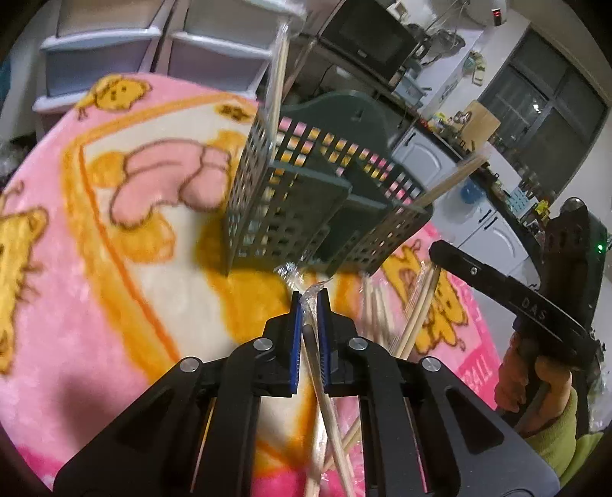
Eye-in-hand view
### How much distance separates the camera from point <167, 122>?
About 28.4 cm from the camera.

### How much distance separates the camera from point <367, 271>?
About 27.0 cm from the camera.

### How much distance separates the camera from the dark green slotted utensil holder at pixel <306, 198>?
About 15.5 cm from the camera.

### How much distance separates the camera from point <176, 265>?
About 17.2 cm from the camera.

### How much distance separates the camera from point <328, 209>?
About 16.8 cm from the camera.

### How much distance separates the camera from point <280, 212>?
About 16.0 cm from the camera.

